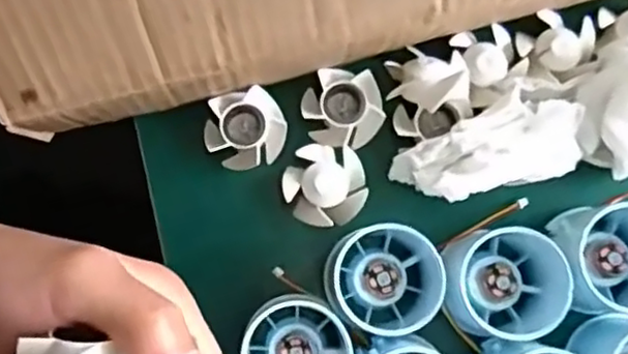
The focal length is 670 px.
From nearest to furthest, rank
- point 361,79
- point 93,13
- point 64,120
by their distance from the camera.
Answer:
point 93,13
point 64,120
point 361,79

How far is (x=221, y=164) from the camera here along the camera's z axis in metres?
0.37

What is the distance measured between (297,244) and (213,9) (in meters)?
0.13

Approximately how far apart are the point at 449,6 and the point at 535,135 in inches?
3.06

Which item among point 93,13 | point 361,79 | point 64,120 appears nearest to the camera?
point 93,13

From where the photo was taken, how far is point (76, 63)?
30.0cm

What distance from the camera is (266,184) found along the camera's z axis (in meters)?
0.37

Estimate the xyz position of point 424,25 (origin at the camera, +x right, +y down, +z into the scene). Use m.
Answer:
(0.054, -0.074, 0.332)

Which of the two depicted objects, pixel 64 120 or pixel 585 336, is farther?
pixel 585 336

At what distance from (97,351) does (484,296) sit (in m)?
0.20

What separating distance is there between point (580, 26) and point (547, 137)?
0.256ft

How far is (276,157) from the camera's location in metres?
0.37

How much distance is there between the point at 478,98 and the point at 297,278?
138 mm

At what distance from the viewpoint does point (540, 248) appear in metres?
0.36

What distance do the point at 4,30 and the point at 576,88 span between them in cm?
28.3

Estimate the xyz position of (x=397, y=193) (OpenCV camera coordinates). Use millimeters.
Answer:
(45, 9, 366)

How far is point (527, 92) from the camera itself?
36.3 cm

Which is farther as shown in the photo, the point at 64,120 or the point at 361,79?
the point at 361,79

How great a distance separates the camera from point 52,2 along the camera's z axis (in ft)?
0.91

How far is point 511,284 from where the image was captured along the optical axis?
337 mm

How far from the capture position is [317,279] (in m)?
0.36

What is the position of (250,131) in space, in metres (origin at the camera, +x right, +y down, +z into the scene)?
(-0.035, -0.025, 0.372)

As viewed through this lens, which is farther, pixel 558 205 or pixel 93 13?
pixel 558 205
